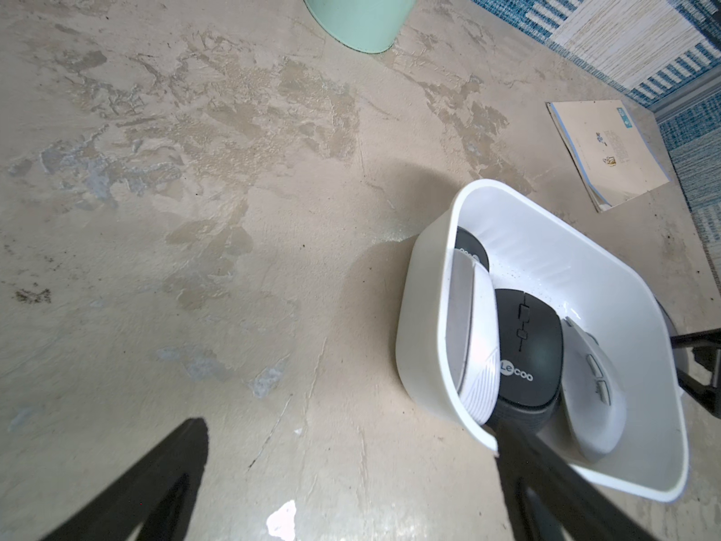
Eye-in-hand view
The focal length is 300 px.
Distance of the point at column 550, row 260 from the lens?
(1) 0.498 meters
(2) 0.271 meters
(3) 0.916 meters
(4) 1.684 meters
2
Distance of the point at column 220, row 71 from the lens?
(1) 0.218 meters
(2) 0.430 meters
1
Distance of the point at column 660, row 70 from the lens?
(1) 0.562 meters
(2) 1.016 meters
1
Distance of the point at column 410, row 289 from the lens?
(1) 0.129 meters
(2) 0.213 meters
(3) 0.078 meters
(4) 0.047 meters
2
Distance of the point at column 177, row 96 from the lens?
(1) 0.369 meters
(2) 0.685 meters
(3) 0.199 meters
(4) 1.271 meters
3
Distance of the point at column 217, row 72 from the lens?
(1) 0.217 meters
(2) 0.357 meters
1
